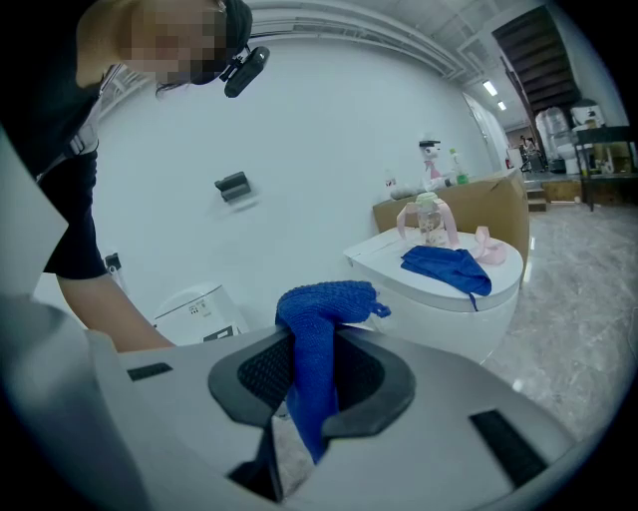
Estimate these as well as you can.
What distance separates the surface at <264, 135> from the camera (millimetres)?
Somewhere near 803mm.

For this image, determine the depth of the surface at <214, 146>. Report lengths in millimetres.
Roughly 731mm.

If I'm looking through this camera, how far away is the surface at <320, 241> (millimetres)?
Its depth is about 965mm.

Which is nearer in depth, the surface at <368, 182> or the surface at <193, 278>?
The surface at <193, 278>, it seems.

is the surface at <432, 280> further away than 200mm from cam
yes

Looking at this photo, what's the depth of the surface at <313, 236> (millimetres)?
The depth is 950mm.

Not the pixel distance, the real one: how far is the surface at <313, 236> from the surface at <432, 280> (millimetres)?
It's about 723mm.

